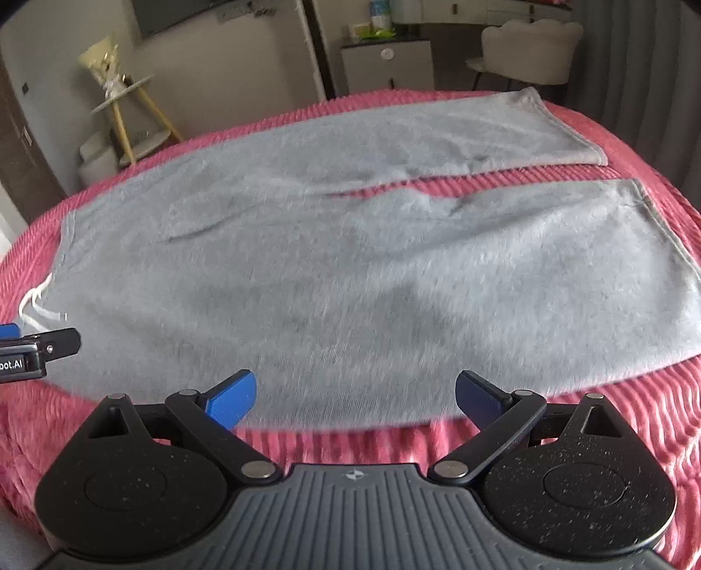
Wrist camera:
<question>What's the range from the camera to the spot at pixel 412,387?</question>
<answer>about 0.206 m</answer>
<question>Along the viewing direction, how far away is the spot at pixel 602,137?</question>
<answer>about 0.430 m</answer>
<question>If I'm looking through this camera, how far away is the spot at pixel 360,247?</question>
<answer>about 0.290 m</answer>
